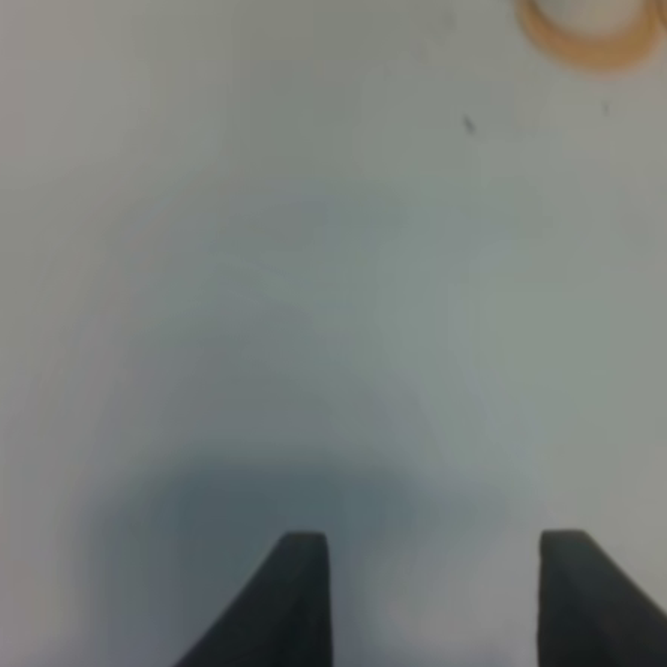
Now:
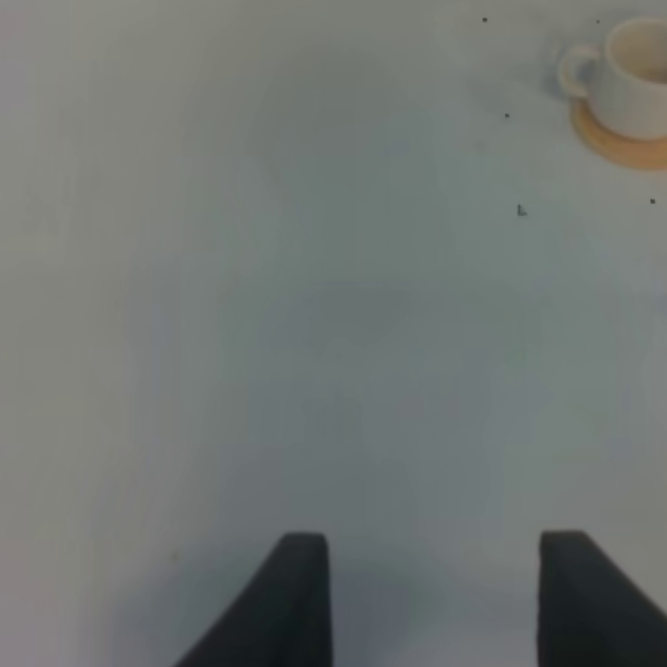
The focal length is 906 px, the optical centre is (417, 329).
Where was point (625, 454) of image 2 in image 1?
[586, 373]
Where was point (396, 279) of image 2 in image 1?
[341, 202]
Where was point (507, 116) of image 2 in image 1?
[450, 16]
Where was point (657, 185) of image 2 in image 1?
[610, 85]
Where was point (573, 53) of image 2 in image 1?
out of view
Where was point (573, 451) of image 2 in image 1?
[533, 374]
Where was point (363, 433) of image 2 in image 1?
[315, 369]
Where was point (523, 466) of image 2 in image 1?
[483, 393]
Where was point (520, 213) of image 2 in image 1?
[469, 123]
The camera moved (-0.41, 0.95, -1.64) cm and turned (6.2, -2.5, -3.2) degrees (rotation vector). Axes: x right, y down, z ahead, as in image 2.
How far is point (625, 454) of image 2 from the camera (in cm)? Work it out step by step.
Match in image 1: (586, 373)
Lens distortion: small
Corrected for the turn = (586, 373) rotated by (-6.2, 2.5, 3.2) degrees = (624, 484)
Parallax in y = 484 - 454 = 30 px
Pixels from centre = 484 - 329 = 155 px
Depth = (focal length × move down - pixels from centre × move ahead) / parallax = (906 × 0.95 - 155 × (-1.64)) / 30 = (860.7 - (-254.2)) / 30 = 1114.9 / 30 = 37.2 cm
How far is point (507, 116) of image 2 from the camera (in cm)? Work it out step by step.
Match in image 1: (450, 16)
Lens distortion: small
Corrected for the turn = (450, 16) rotated by (-6.2, 2.5, 3.2) degrees = (502, 125)
Parallax in y = 125 - 116 = 9 px, too small to triangulate
Depth ≈ 48.1 cm
